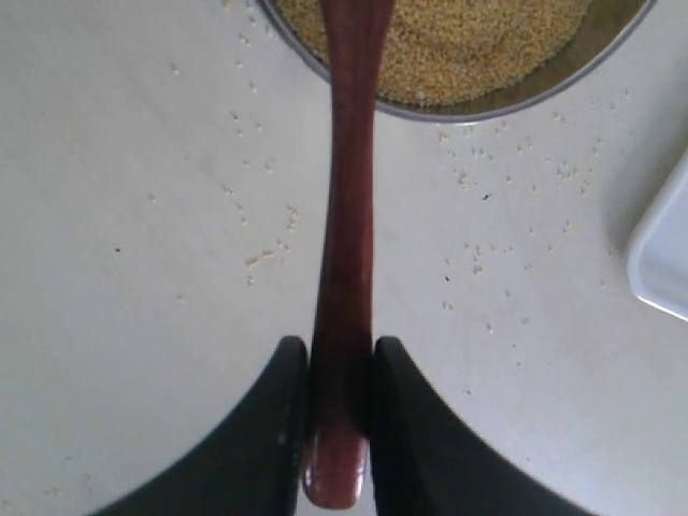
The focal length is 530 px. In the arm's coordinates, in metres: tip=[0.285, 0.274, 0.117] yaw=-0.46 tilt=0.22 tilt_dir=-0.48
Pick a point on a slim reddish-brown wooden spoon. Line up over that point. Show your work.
Slim reddish-brown wooden spoon: pixel (335, 452)
Going straight down, the gripper lands at: (339, 375)
Error right in the image ≈ -0.005 m
Error up in the image ≈ -0.004 m
Image right, in the arm's axes = (cos(yaw), sin(yaw)) = (cos(-0.46), sin(-0.46)) = (0.896, -0.444)
Image up, in the arm's axes = (-sin(yaw), cos(yaw)) = (0.444, 0.896)
Move = error right × image right + error up × image up = -0.005 × (0.896, -0.444) + (-0.004) × (0.444, 0.896) = (-0.006, -0.001) m
Target = tip + move = (0.285, 0.274) + (-0.006, -0.001) = (0.279, 0.273) m
Distance to move = √((-0.006)² + (-0.001)²) = 0.006 m
Lined up before moving (within 0.02 m)? 0.006 < 0.02, so yes
